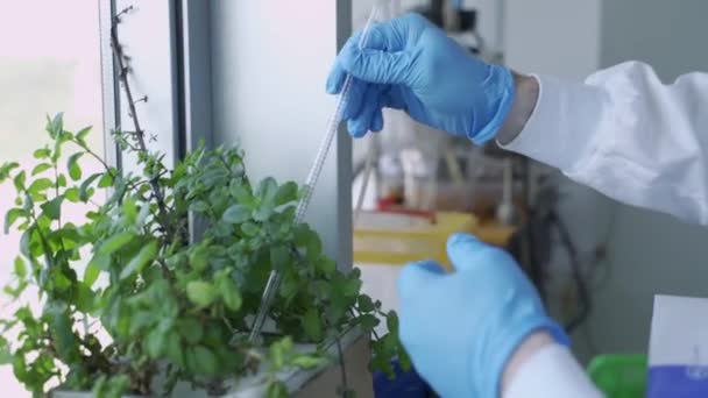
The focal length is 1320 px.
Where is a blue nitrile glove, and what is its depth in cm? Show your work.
Location: (420, 82)
Endpoints: (337, 61), (511, 102)
Apparent size = sqrt((511 - 337)**2 + (102 - 61)**2) = 179 px
True size ~ 17.1 cm
Depth = focal length * true size / apparent size = 1320 * 17.1 / 179 = 126.1 cm
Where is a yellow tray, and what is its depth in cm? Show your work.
Location: (406, 236)
Endpoints: (354, 242), (476, 228)
Apparent size = sqrt((476 - 354)**2 + (242 - 228)**2) = 123 px
True size ~ 20.8 cm
Depth = focal length * true size / apparent size = 1320 * 20.8 / 123 = 223.2 cm
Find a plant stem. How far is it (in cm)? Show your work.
Location: (134, 118)
Endpoints: (113, 20), (169, 234)
Apparent size = sqrt((169 - 113)**2 + (234 - 20)**2) = 221 px
True size ~ 19.9 cm
Depth = focal length * true size / apparent size = 1320 * 19.9 / 221 = 118.9 cm
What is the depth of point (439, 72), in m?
1.23
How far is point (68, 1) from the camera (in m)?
1.22
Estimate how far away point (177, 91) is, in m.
1.19
